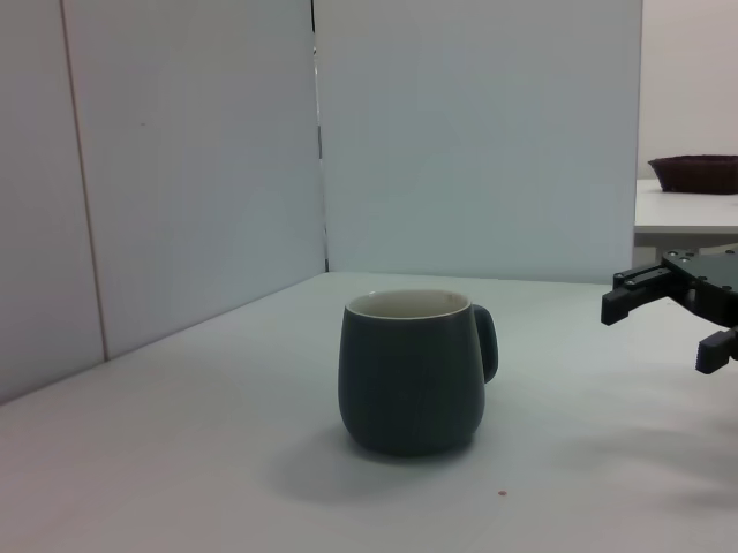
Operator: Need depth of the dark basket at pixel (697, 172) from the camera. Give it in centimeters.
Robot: 194.5 centimeters
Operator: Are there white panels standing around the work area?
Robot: Yes, behind it and on the left.
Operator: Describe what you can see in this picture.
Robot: A dark grey mug with a pale inside stands on a white surface, with its handle pointing to the right. White panels stand behind it and to the left, and black gripper fingers reach in from the right edge. In the background on the right, a dark basket-like object sits on another white surface.
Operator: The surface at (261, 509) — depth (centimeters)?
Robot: 37.5 centimeters
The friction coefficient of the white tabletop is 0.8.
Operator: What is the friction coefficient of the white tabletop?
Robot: The friction coefficient of the white tabletop is 0.8.
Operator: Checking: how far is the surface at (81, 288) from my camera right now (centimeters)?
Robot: 60.5 centimeters
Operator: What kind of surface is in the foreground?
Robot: A smooth white tabletop
